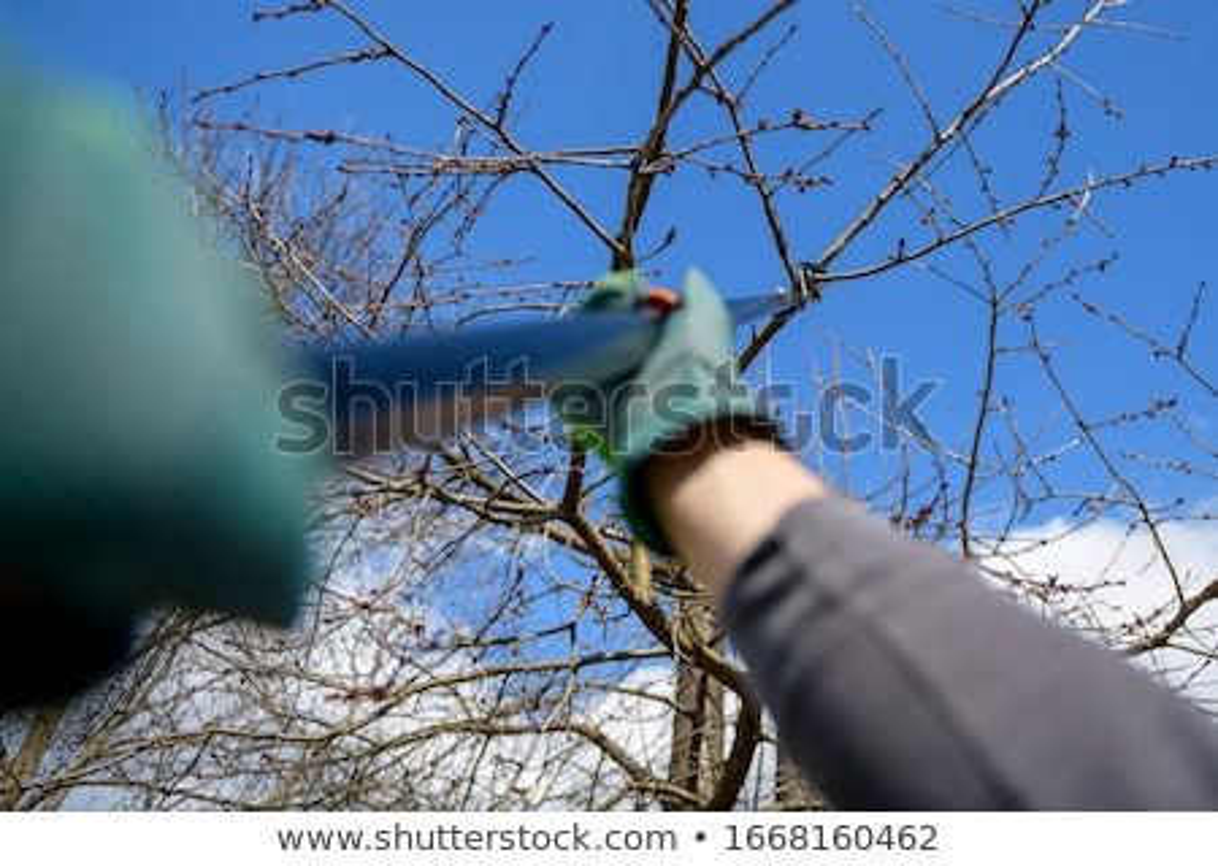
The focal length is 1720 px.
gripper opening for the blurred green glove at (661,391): 115mm
